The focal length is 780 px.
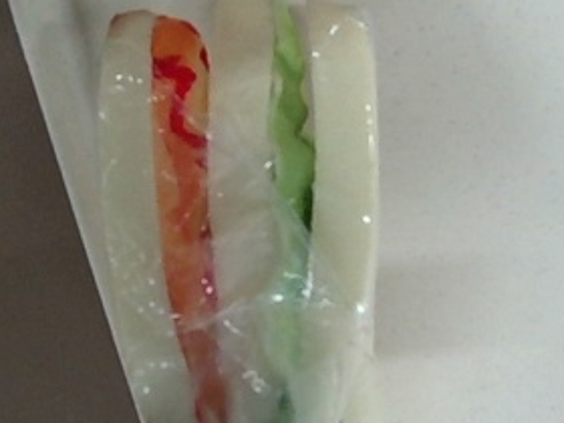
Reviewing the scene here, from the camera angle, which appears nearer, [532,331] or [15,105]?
[15,105]

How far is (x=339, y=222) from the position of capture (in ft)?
0.456

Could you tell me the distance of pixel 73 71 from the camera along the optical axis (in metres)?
0.185

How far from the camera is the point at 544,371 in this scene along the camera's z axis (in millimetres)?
220

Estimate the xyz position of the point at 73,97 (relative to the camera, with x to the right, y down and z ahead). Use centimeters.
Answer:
(-4.9, -2.7, 18.7)

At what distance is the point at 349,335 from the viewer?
134 mm

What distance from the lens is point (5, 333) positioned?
0.731 feet

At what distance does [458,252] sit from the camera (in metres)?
0.204

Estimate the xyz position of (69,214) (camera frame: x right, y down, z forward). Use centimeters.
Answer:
(-5.5, 0.1, 20.6)

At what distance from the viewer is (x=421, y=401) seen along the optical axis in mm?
224

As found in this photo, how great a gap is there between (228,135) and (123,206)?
0.073ft

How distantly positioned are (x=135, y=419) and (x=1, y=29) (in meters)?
0.117

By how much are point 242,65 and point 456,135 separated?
0.066 meters

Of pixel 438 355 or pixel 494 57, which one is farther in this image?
pixel 438 355

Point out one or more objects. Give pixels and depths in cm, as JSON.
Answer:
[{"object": "sandwich", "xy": [246, 238], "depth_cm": 13.3}]

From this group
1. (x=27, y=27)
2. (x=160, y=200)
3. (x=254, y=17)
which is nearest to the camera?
(x=160, y=200)

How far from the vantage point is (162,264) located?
13.4 cm

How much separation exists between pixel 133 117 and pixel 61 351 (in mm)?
104
